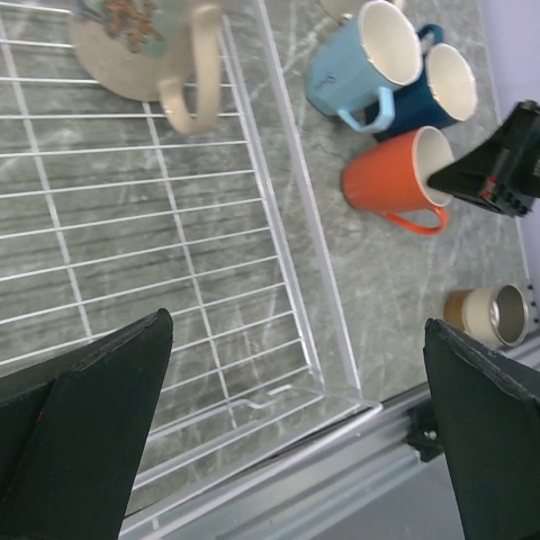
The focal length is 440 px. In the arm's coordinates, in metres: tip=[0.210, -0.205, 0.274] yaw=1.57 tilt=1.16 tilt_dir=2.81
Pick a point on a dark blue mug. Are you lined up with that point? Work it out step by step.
Dark blue mug: at (442, 98)
Spot straight below the gripper: (116, 336)
Gap right in the image ≈ 0.280 m
Gap up in the image ≈ 0.259 m
Image right, in the arm's axes = (cos(yaw), sin(yaw)) = (cos(1.57), sin(1.57)) = (0.001, 1.000)
Image up, in the arm's axes = (-sin(yaw), cos(yaw)) = (-1.000, 0.001)
Move = gap right * image right + gap up * image up = 0.280 * (0.001, 1.000) + 0.259 * (-1.000, 0.001) = (-0.259, 0.280) m
New position = tip + move = (0.210, -0.205) + (-0.259, 0.280) = (-0.049, 0.075) m
Distance to move = sqrt((-0.259)^2 + 0.280^2) = 0.381 m
Lined up (within 0.02 m)? 0.381 >= 0.02, so no
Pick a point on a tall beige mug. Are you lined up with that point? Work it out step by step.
Tall beige mug: at (142, 47)
Spot straight below the gripper: (116, 336)
Gap right in the image ≈ -0.025 m, after correcting for the viewing angle (in raw pixels, the point is right of the landing spot)
Gap up in the image ≈ 0.183 m
Image right, in the arm's axes = (cos(yaw), sin(yaw)) = (cos(1.57), sin(1.57)) = (0.001, 1.000)
Image up, in the arm's axes = (-sin(yaw), cos(yaw)) = (-1.000, 0.001)
Move = gap right * image right + gap up * image up = -0.025 * (0.001, 1.000) + 0.183 * (-1.000, 0.001) = (-0.183, -0.025) m
New position = tip + move = (0.210, -0.205) + (-0.183, -0.025) = (0.027, -0.230) m
Distance to move = sqrt((-0.183)^2 + (-0.025)^2) = 0.185 m
Lined up (within 0.02 m)? 0.185 >= 0.02, so no
